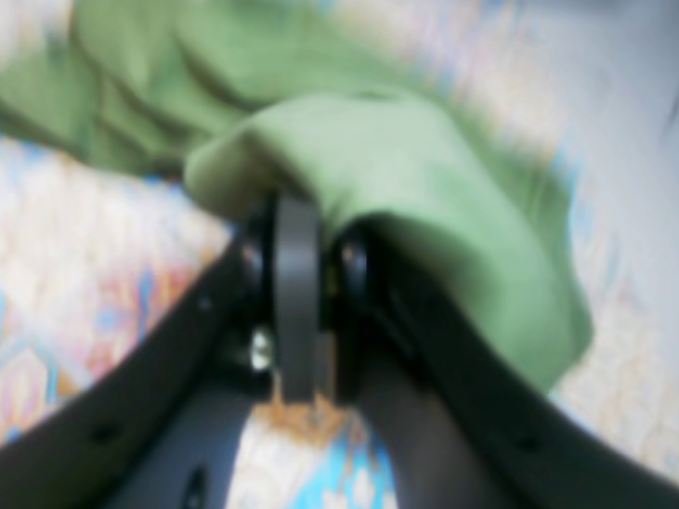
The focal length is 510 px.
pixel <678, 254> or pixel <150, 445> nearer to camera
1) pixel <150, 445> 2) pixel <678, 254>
1) pixel <150, 445>
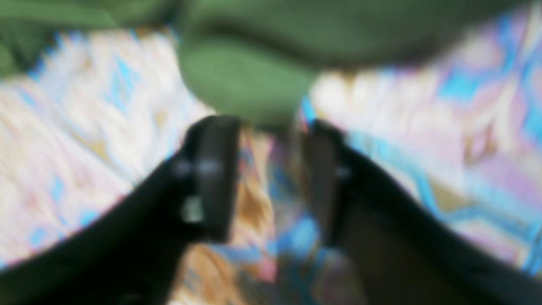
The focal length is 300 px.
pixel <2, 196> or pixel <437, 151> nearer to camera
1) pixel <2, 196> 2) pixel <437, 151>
2) pixel <437, 151>
